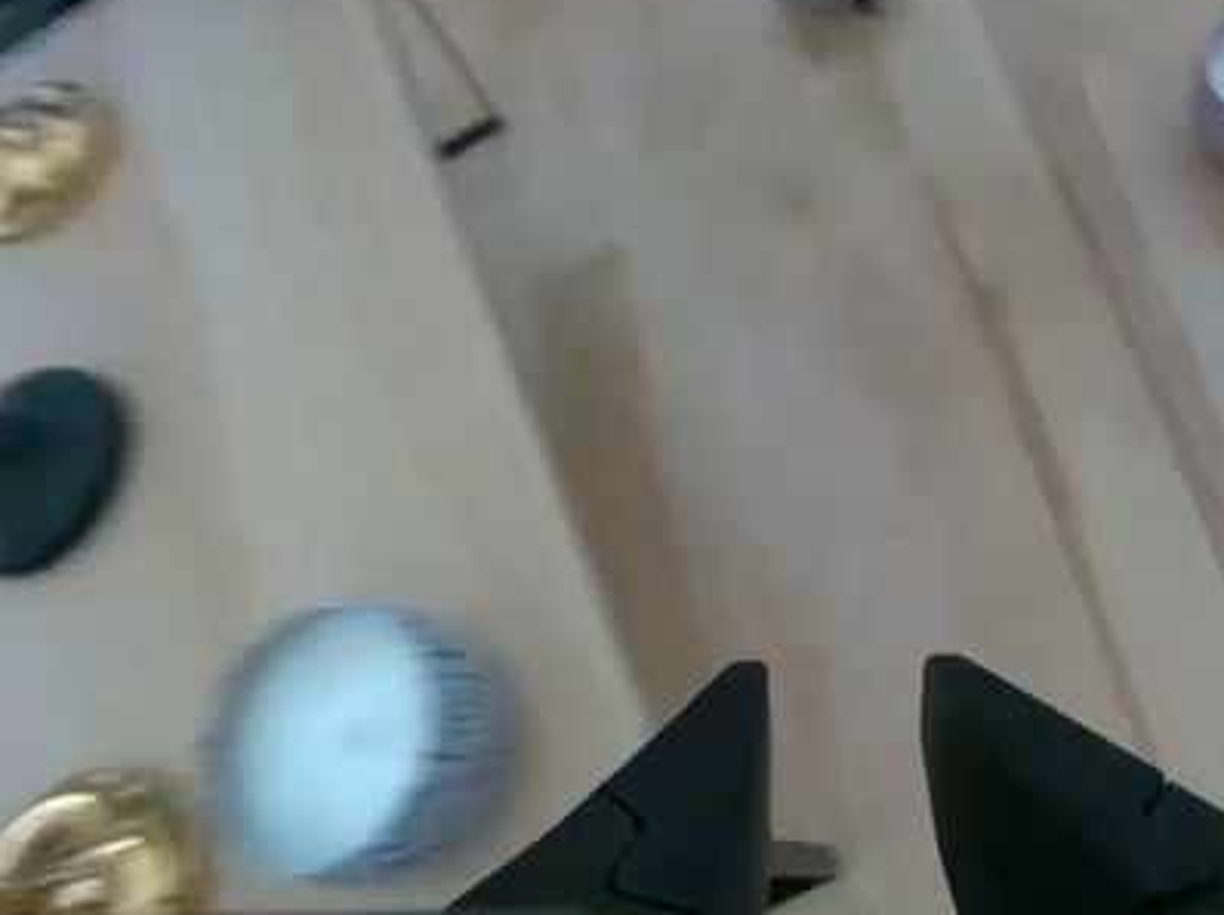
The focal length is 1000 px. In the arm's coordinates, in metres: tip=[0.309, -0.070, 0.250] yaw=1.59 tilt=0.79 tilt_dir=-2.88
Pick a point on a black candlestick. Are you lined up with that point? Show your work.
Black candlestick: at (35, 451)
Spot straight below the gripper: (966, 869)
Gap right in the picture ≈ -0.249 m
Gap up in the picture ≈ 0.110 m
Picture right, in the arm's axes = (cos(yaw), sin(yaw)) = (cos(1.59), sin(1.59)) = (-0.019, 1.000)
Picture up, in the arm's axes = (-sin(yaw), cos(yaw)) = (-1.000, -0.019)
Move = gap right * picture right + gap up * picture up = -0.249 * (-0.019, 1.000) + 0.110 * (-1.000, -0.019) = (-0.105, -0.251) m
Goal = tip + move = (0.309, -0.070) + (-0.105, -0.251) = (0.204, -0.321) m
Distance to move = sqrt((-0.105)^2 + (-0.251)^2) = 0.272 m
Lined up (within 0.02 m)? 0.272 >= 0.02, so no
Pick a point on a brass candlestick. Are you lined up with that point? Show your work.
Brass candlestick: at (35, 143)
Spot straight below the gripper: (966, 869)
Gap right in the picture ≈ -0.293 m
Gap up in the picture ≈ 0.239 m
Picture right, in the arm's axes = (cos(yaw), sin(yaw)) = (cos(1.59), sin(1.59)) = (-0.019, 1.000)
Picture up, in the arm's axes = (-sin(yaw), cos(yaw)) = (-1.000, -0.019)
Move = gap right * picture right + gap up * picture up = -0.293 * (-0.019, 1.000) + 0.239 * (-1.000, -0.019) = (-0.233, -0.298) m
Goal = tip + move = (0.309, -0.070) + (-0.233, -0.298) = (0.076, -0.368) m
Distance to move = sqrt((-0.233)^2 + (-0.298)^2) = 0.378 m
Lined up (within 0.02 m)? 0.378 >= 0.02, so no
